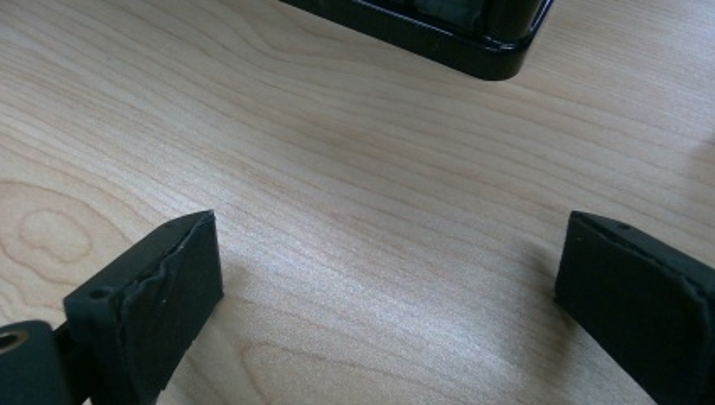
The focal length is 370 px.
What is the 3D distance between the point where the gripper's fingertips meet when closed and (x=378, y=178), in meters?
0.014

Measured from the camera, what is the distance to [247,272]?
101 mm

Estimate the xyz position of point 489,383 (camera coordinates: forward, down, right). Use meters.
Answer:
(0.088, 0.044, 0.032)

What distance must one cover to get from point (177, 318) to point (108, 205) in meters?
0.064

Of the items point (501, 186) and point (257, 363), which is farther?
point (501, 186)

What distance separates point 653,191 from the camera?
111 mm

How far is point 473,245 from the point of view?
0.104m

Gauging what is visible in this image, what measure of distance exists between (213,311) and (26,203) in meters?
0.072

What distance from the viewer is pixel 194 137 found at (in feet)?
0.400

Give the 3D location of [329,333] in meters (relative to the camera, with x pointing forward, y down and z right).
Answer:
(0.094, 0.034, -0.007)

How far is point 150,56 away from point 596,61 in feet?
0.552

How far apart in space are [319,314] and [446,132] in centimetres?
7.1

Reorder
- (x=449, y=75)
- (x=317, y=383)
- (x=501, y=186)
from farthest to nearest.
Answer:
1. (x=449, y=75)
2. (x=501, y=186)
3. (x=317, y=383)

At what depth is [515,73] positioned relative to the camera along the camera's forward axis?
5.18 inches

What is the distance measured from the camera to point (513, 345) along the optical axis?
92 mm

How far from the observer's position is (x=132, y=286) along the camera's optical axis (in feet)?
0.188

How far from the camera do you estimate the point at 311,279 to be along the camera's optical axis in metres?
0.100

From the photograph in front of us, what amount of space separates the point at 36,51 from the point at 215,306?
0.128 meters

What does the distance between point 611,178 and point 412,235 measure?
6.6 cm

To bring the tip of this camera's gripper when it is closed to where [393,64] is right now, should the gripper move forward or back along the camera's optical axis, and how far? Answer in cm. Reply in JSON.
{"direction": "forward", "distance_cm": 2.3}

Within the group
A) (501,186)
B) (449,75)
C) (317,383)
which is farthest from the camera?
(449,75)

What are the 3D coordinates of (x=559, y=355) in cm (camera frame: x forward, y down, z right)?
(9.1, 3.8, 5.0)

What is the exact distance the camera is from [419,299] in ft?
0.320

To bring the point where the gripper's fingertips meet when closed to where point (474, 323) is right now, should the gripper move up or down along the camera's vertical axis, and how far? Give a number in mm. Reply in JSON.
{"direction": "down", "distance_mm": 25}

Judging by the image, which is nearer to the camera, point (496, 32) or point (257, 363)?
point (257, 363)

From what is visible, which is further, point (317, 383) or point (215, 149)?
point (215, 149)

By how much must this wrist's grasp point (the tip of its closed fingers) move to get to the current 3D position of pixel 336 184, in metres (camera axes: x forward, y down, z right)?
(0.001, -0.012, -0.015)
